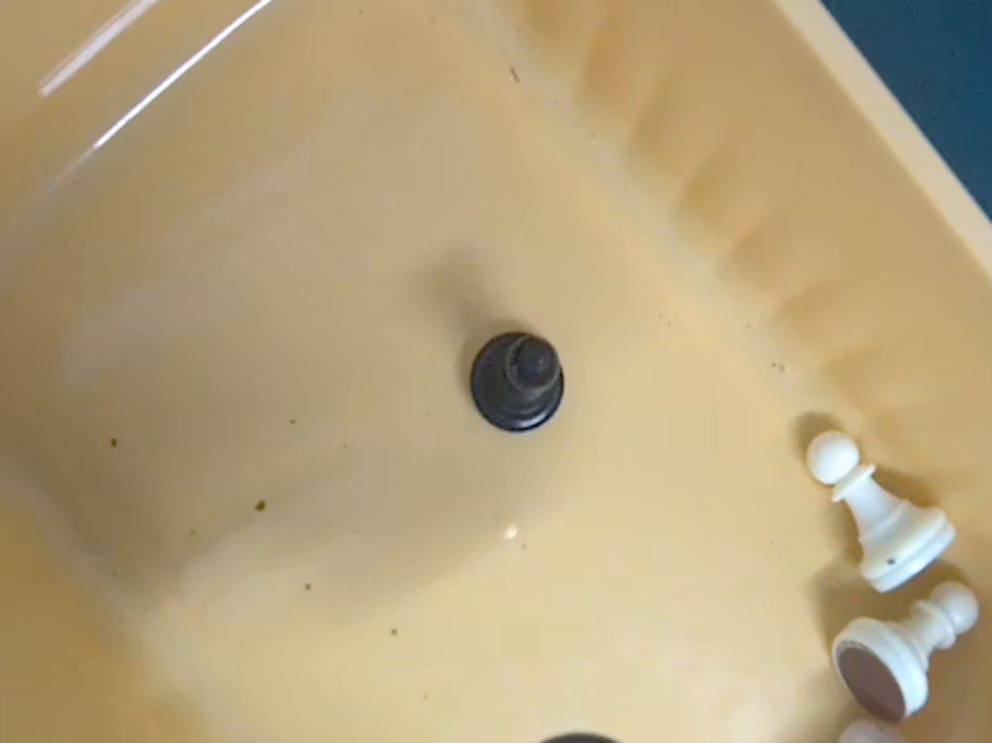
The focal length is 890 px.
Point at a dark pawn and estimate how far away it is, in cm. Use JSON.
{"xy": [519, 383], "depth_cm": 18.0}
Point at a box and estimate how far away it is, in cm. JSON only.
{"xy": [279, 141], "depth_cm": 17.8}
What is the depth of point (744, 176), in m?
0.164
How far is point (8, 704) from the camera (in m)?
0.144
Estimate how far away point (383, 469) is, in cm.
18.0
